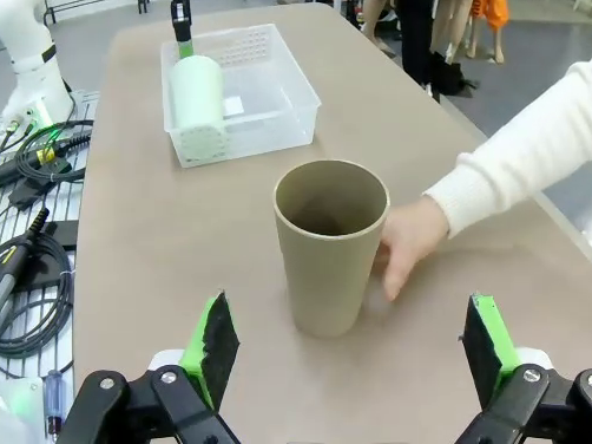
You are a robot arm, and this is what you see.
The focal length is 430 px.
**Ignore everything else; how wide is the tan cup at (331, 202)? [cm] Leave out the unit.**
7.4

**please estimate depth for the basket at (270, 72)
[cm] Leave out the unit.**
80.0

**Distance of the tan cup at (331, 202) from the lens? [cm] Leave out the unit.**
36.6

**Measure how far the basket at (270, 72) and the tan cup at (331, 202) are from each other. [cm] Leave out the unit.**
50.4

